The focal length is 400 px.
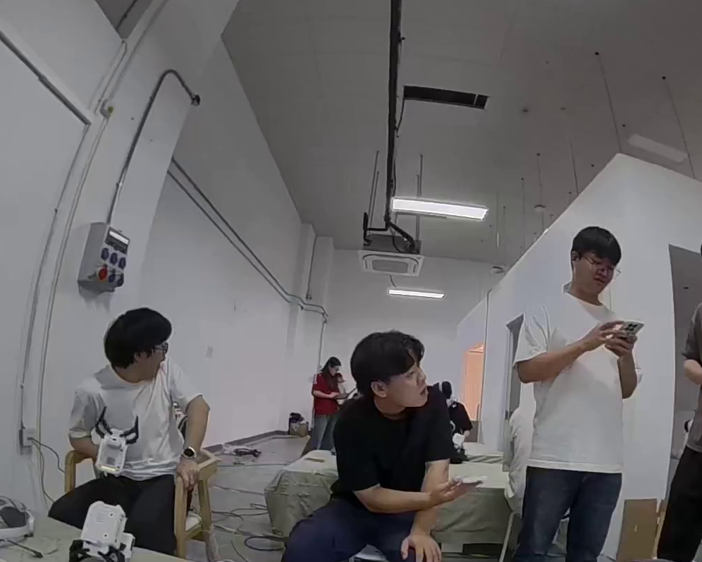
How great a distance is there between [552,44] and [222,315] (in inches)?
233.70

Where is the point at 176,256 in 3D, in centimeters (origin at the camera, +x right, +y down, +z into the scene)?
(-208.9, -36.8, 460.4)

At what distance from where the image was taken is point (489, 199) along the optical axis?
819.6cm

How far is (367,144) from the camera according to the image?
7061 mm

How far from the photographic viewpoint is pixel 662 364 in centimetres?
221.6

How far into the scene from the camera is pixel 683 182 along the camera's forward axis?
2.649 metres

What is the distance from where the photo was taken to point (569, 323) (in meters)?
1.356

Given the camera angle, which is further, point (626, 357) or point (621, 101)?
point (621, 101)

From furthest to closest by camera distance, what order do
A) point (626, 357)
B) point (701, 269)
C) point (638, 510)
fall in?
point (701, 269), point (638, 510), point (626, 357)

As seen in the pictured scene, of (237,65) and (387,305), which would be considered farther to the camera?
(387,305)

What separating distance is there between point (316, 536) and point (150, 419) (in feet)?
2.568

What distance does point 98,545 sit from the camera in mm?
722

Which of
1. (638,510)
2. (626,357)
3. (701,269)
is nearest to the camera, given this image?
(626,357)

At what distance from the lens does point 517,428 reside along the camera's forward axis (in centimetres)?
191.9

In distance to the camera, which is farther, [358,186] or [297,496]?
[358,186]

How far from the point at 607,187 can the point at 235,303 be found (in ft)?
17.942

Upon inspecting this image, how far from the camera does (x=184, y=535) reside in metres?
1.114

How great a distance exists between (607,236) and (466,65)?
4629 millimetres

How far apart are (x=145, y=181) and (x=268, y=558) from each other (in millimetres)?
2726

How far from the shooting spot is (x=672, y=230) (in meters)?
2.515

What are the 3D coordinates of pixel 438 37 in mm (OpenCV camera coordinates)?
(1036, -3211, 4599)

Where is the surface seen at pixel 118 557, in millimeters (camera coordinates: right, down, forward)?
(-613, 648, 732)

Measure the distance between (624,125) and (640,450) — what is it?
17.379 ft
